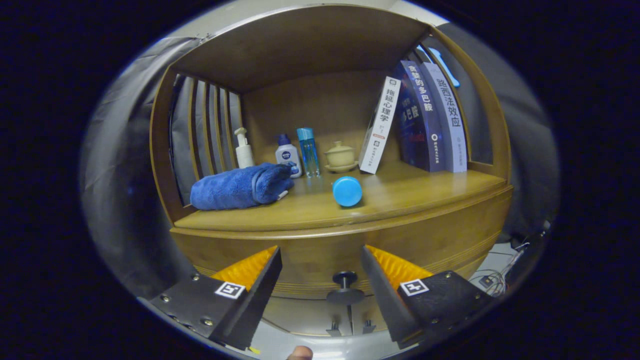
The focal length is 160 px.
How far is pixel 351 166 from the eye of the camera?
0.391 meters

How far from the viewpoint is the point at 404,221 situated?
0.444 feet

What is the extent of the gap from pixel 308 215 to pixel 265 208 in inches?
3.07

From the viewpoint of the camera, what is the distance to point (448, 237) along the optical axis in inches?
5.30

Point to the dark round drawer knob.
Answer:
(345, 287)

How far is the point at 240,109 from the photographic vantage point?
0.432m

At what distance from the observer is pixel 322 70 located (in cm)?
38.6

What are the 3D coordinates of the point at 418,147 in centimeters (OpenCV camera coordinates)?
(19.8, -9.3, 29.3)

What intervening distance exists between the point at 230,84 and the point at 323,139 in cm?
37.3

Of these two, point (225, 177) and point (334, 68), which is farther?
point (334, 68)

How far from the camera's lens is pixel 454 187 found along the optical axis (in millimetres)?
158

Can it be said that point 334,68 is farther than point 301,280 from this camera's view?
Yes

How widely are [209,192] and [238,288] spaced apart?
21.6cm

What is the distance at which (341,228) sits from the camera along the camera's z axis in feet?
0.472

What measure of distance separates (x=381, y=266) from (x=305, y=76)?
58.2 cm

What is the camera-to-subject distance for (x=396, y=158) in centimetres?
45.8

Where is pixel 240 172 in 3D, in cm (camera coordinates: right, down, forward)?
(-12.8, -2.5, 22.8)
